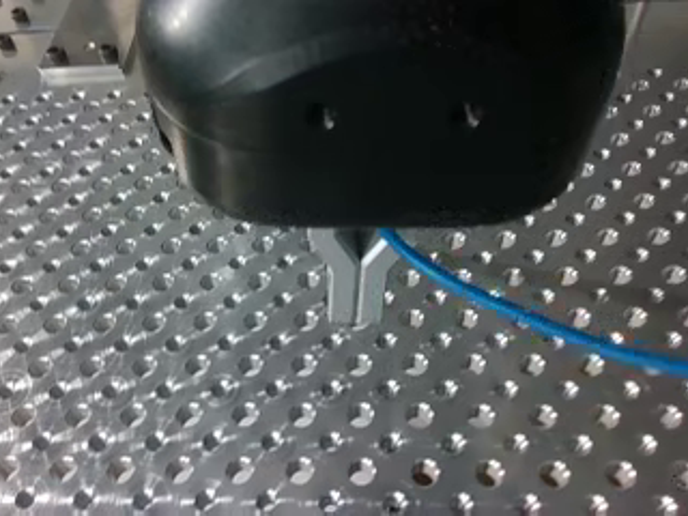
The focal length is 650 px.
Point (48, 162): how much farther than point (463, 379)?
0.085m
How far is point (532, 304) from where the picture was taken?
0.252m
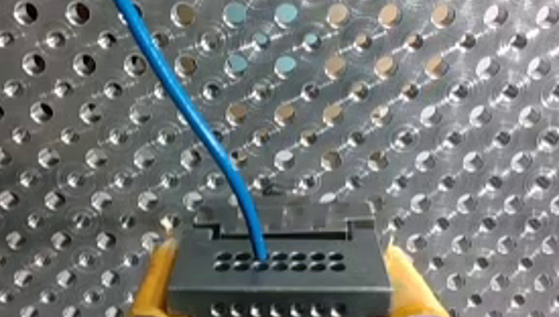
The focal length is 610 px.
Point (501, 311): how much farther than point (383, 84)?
0.042m
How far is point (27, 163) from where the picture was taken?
0.264m
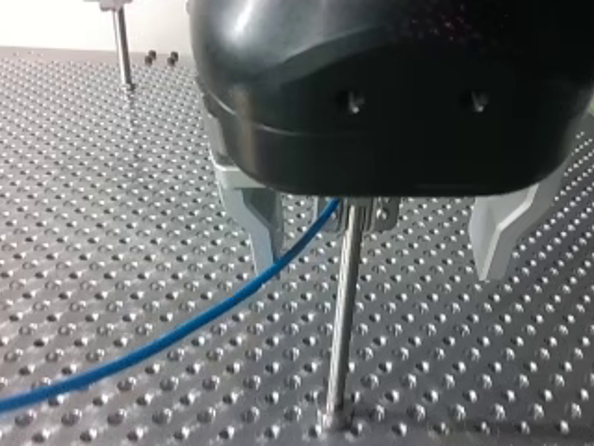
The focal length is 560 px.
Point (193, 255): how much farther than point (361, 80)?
0.300m
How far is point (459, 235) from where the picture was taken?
0.415m
